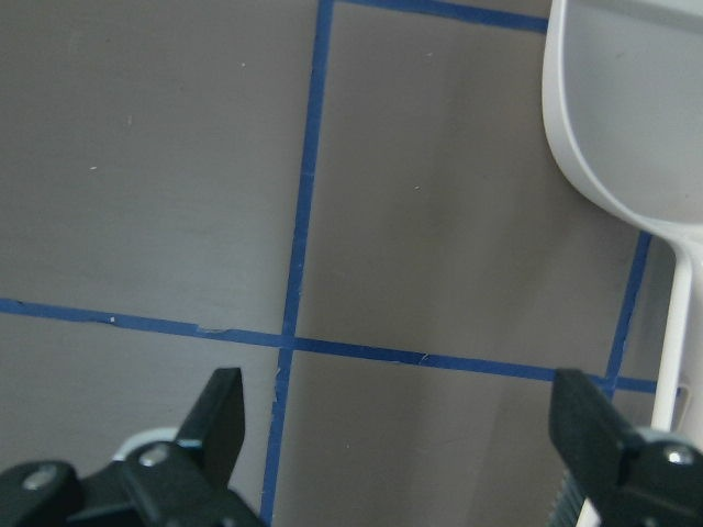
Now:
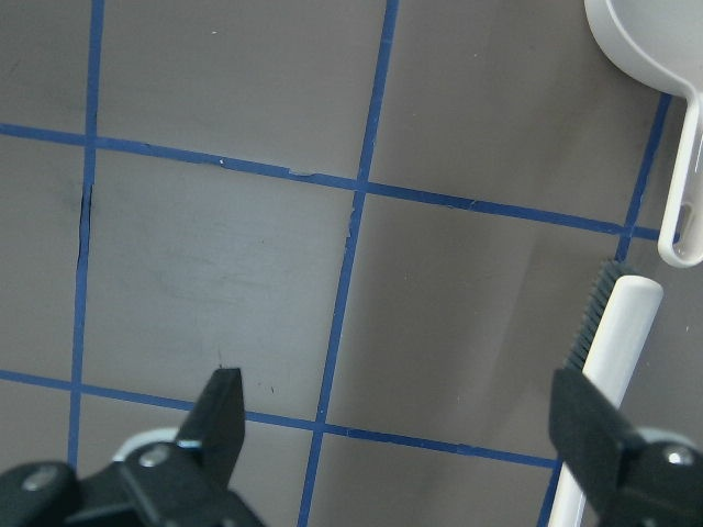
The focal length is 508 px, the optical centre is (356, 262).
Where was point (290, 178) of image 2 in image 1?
[199, 336]
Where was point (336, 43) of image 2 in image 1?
[248, 179]
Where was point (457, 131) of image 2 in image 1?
[401, 276]
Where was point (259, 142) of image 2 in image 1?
[159, 295]
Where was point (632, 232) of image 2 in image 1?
[615, 384]
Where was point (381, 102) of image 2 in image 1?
[307, 246]
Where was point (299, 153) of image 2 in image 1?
[208, 306]
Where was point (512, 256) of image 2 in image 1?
[474, 417]
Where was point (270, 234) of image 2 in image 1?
[178, 402]
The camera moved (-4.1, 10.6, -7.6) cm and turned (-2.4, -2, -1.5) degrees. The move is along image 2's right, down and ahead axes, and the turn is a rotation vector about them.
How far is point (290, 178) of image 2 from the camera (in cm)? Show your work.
In image 1: (199, 336)
Lens distortion: small
Without the rotation = (199, 336) rotated by (2.4, 2, 1.5) degrees = (217, 310)
Disparity in y = 310 - 178 = 132 px
Pixels from centre = 310 - 262 = 48 px
Depth = (focal length * move down - pixels from centre * move ahead) / disparity = (508 * 10.6 - 48 * (-7.6)) / 132 = (5384.8 - (-364.8)) / 132 = 5749.6 / 132 = 43.6 cm
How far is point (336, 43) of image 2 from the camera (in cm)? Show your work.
In image 1: (248, 179)
Lens distortion: small
Without the rotation = (248, 179) rotated by (2.4, 2, 1.5) degrees = (268, 155)
Disparity in y = 155 - 43 = 112 px
Pixels from centre = 155 - 262 = -107 px
Depth = (focal length * move down - pixels from centre * move ahead) / disparity = (508 * 10.6 - (-107) * (-7.6)) / 112 = (5384.8 - 813.2) / 112 = 4571.6 / 112 = 40.8 cm
